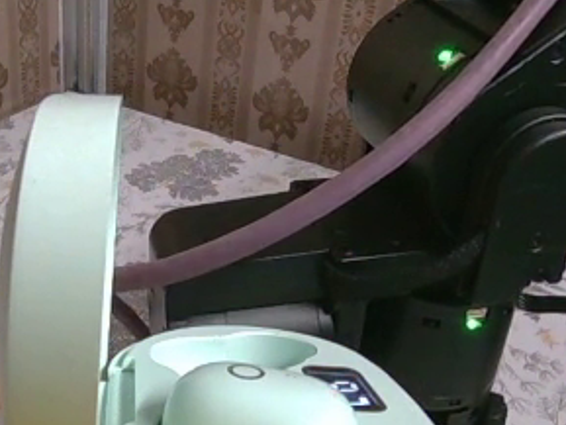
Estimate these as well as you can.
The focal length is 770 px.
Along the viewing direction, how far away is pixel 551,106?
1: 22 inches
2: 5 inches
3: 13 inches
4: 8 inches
4
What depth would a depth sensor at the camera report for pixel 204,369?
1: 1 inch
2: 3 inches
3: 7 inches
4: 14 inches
2
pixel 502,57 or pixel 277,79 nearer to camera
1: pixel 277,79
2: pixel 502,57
2
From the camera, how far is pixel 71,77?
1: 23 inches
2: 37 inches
2
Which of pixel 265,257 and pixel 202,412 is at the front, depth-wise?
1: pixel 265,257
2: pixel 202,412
2
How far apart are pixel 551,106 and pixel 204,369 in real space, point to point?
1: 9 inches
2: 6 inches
2
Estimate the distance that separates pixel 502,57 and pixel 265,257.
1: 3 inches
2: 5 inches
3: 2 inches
1
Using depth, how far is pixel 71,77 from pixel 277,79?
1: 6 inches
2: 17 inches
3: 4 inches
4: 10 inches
4
